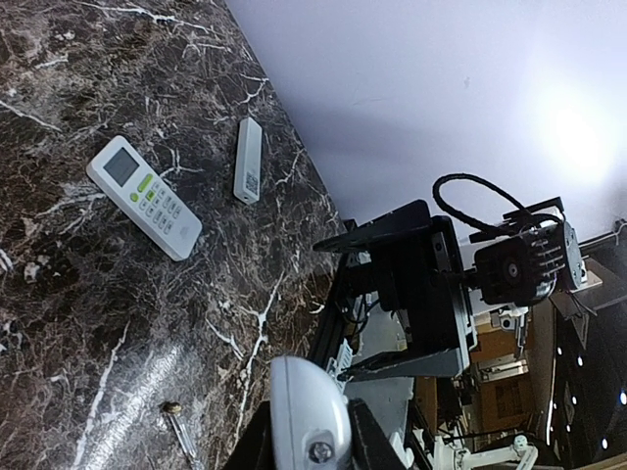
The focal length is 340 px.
Prompt: What's the depth to the spot at <318, 167>, in mm?
Response: Estimated at 821 mm.

Prompt: Which one's nearer, the spot at <280, 261> or the spot at <54, 272>?
Response: Pretty sure it's the spot at <54, 272>.

Prompt: Which is farther away in this picture, the spot at <113, 179> or the spot at <279, 18>?
Response: The spot at <279, 18>.

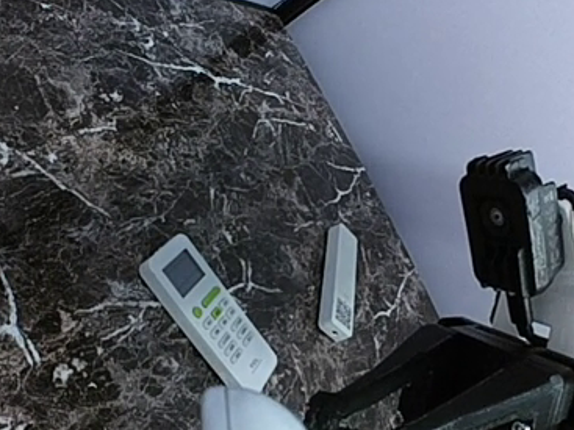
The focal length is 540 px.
Prompt: What's the depth to the spot at <150, 363>, in mm?
Response: Estimated at 362 mm.

Prompt: Which one's nearer, the spot at <302, 408> or the spot at <257, 177>?
Response: Pretty sure it's the spot at <302, 408>.

Prompt: Which is farther away in this picture, the spot at <96, 299> or the spot at <534, 412>?
Response: The spot at <96, 299>.

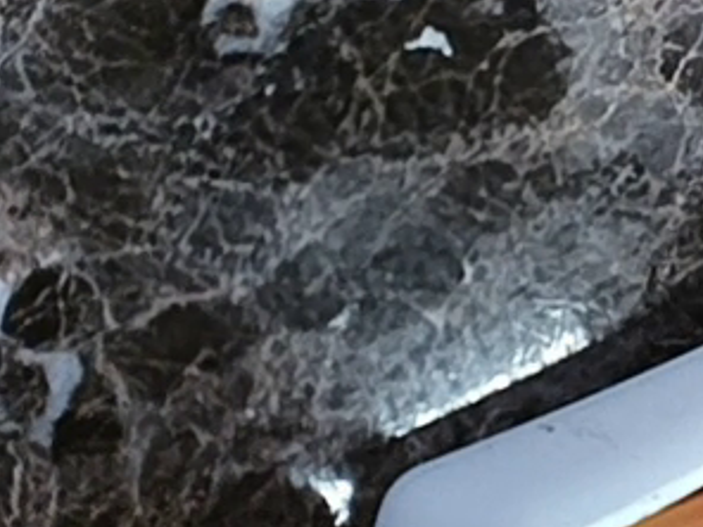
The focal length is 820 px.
Prompt: What's the depth to the spot at <566, 428>, in mm?
Response: Estimated at 104 mm.

Prompt: Which is farther away in this picture, the spot at <630, 243> or the spot at <36, 15>?
Response: The spot at <630, 243>.

